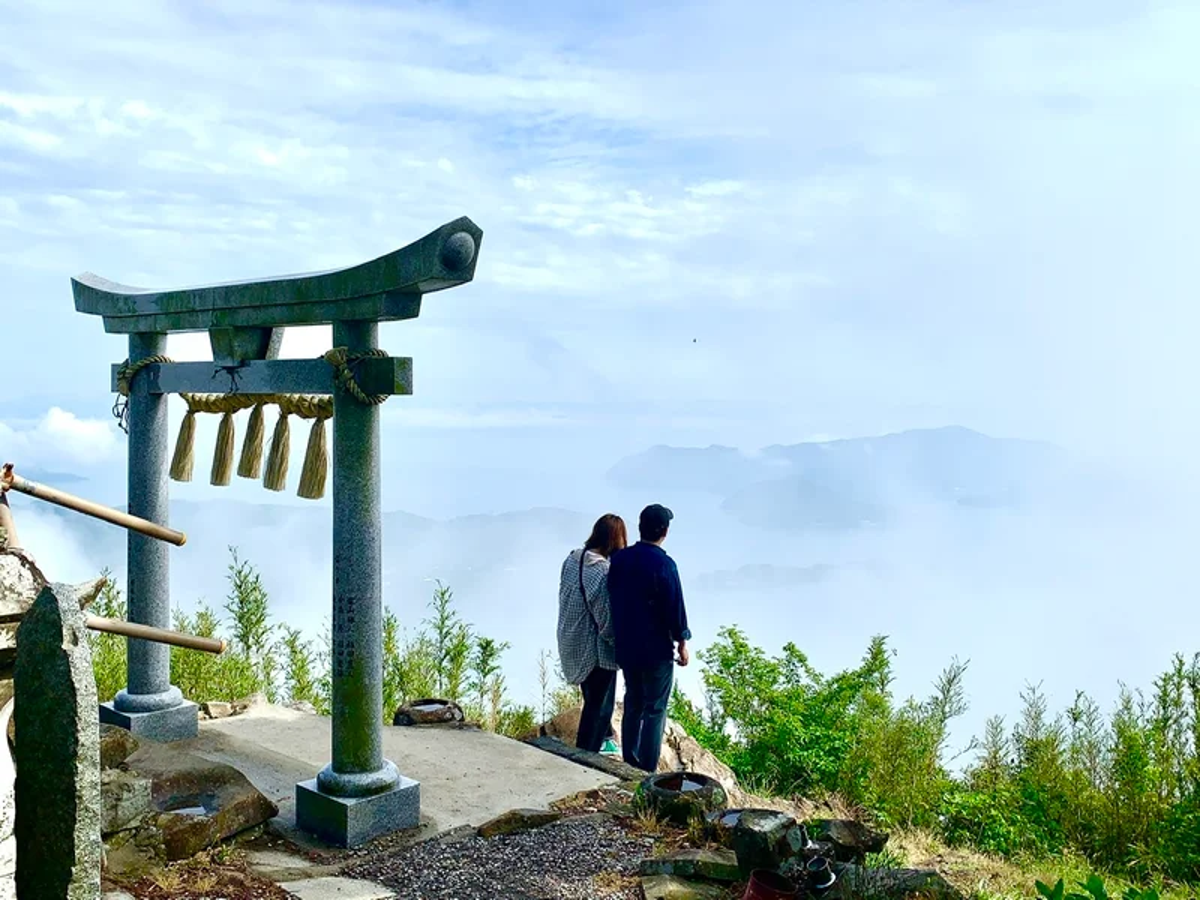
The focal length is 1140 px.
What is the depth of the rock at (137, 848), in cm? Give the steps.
Opposite edges: (103, 851), (164, 851)
True size ≈ 29.4 cm
Size in the image = 164 - 103 = 61 px
Distance from the camera = focal length · true size / size in the image = 1140 · 29.4 / 61 = 549.4 cm
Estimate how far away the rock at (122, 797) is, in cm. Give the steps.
Opposite edges: (116, 768), (116, 833)
True size ≈ 30.9 cm
Size in the image = 833 - 768 = 65 px
Distance from the camera = focal length · true size / size in the image = 1140 · 30.9 / 65 = 541.9 cm
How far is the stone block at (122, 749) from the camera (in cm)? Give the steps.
Opposite edges: (113, 725), (113, 768)
True size ≈ 24.1 cm
Size in the image = 768 - 725 = 43 px
Distance from the camera = focal length · true size / size in the image = 1140 · 24.1 / 43 = 638.9 cm
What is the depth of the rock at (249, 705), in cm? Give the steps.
Opposite edges: (232, 712), (266, 697)
True size ≈ 30.7 cm
Size in the image = √((266 - 232)² + (712 - 697)²) = 37 px
Distance from the camera = focal length · true size / size in the image = 1140 · 30.7 / 37 = 945.9 cm
